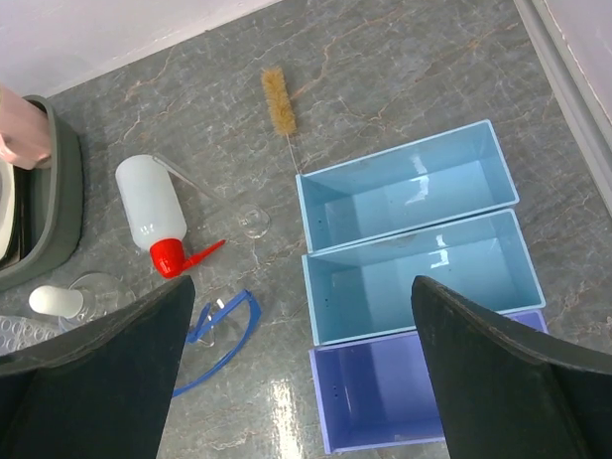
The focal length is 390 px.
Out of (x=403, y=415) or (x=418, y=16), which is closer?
(x=403, y=415)

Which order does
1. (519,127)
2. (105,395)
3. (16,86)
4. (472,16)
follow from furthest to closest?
1. (16,86)
2. (472,16)
3. (519,127)
4. (105,395)

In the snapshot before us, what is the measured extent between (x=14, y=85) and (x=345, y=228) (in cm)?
58.5

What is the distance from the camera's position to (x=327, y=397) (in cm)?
29.9

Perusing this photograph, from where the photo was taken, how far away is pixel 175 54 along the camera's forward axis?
1.820 ft

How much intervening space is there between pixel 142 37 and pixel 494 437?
0.643 metres

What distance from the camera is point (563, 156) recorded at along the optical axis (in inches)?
13.93

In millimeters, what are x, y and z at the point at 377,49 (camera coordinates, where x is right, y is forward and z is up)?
(83, 450, 210)

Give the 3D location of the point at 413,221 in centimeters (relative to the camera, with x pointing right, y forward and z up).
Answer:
(10.4, 37.6, 0.8)

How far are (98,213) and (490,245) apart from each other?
0.475m

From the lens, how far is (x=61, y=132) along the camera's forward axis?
0.510m

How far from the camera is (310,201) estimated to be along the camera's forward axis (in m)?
0.357

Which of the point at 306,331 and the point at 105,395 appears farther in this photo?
the point at 306,331

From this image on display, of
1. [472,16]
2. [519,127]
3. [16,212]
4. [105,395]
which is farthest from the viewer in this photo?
[16,212]

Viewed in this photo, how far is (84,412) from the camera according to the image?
0.076 meters

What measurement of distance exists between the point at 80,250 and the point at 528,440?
54.9 centimetres

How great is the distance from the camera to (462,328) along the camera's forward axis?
101mm

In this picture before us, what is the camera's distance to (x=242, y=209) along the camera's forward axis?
17.56 inches

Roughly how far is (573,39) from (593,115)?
0.275ft

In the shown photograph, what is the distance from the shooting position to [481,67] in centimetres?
40.4

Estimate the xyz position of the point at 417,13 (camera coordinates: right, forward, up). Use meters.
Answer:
(0.129, 0.447, 0.251)

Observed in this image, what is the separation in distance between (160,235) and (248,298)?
0.126 meters

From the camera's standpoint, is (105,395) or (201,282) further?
(201,282)
